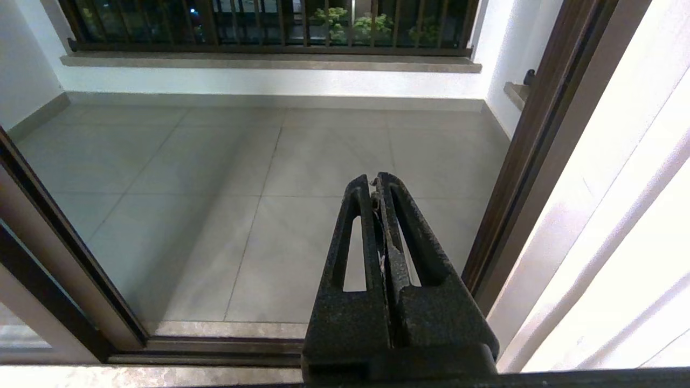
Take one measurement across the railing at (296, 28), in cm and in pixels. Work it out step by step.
True size ≈ 230.9 cm
Opposite edges: (71, 28), (471, 28)
Apparent size = 471 - 71 = 400 px
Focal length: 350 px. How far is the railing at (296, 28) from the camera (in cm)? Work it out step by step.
Distance from the camera = focal length · true size / apparent size = 350 · 230.9 / 400 = 202.0 cm
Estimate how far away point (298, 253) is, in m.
1.221
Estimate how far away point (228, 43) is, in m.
2.059
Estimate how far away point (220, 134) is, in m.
1.714
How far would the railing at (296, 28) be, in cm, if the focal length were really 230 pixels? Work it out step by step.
Distance from the camera = focal length · true size / apparent size = 230 · 230.9 / 400 = 132.8 cm
